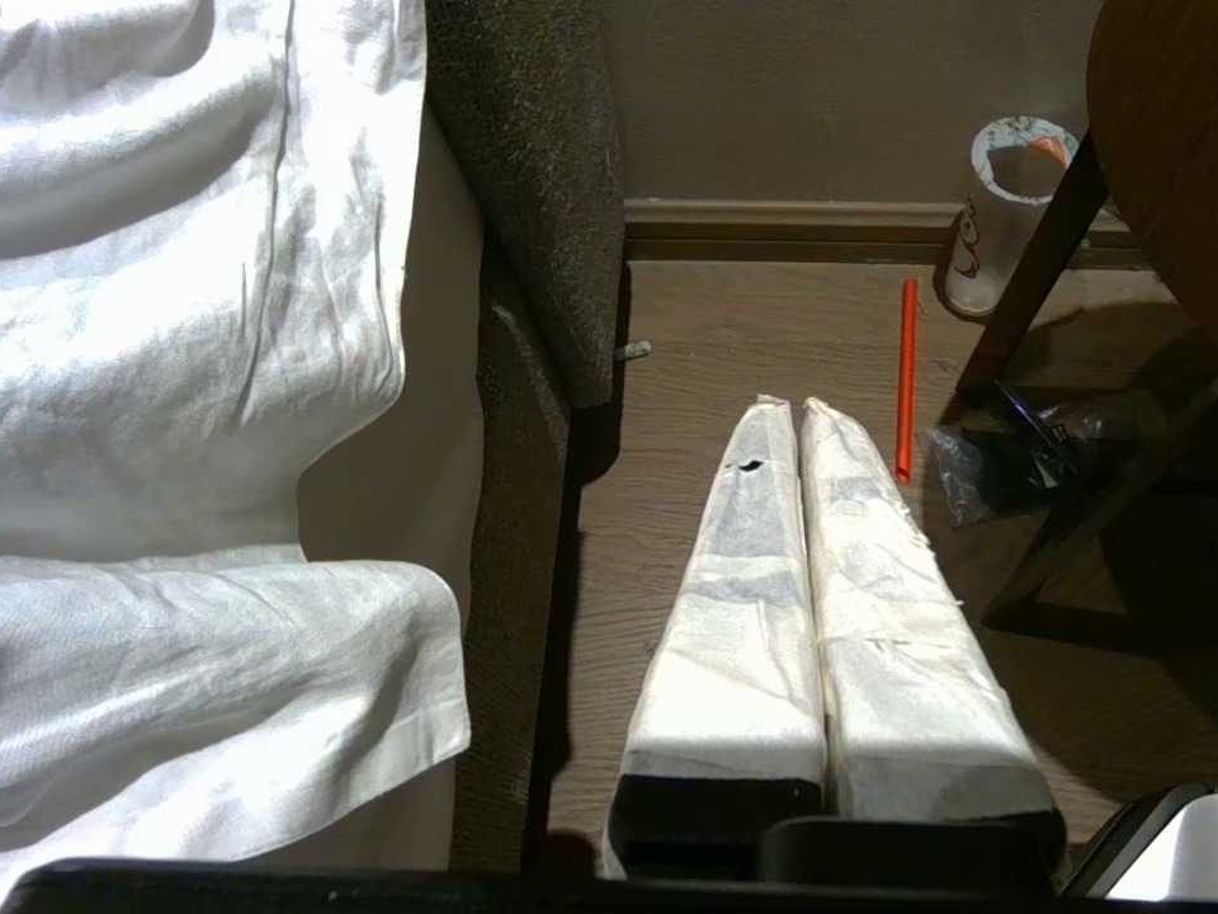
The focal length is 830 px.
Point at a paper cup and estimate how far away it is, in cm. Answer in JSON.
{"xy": [1002, 217], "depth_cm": 70.9}
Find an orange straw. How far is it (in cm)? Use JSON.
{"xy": [906, 373], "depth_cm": 82.7}
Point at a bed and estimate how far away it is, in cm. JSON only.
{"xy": [157, 380], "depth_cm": 16.9}
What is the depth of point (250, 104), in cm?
21.3
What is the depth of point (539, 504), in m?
0.574
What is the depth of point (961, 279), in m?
0.822
